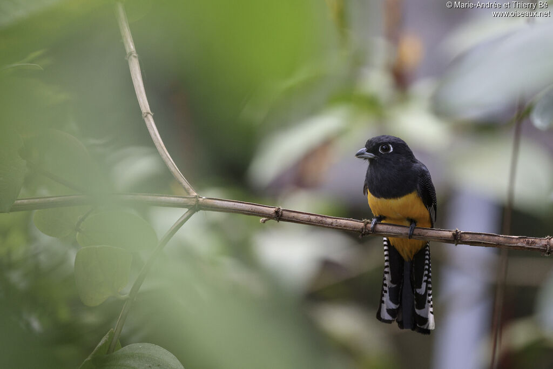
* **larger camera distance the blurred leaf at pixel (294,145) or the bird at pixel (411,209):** The blurred leaf
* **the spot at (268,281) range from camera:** 119.5 cm
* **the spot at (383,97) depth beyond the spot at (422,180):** 43.9 cm
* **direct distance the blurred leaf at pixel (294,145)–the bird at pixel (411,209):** 33.8 cm
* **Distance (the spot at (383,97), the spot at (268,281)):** 38.4 cm
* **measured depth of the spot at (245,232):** 127.1 cm
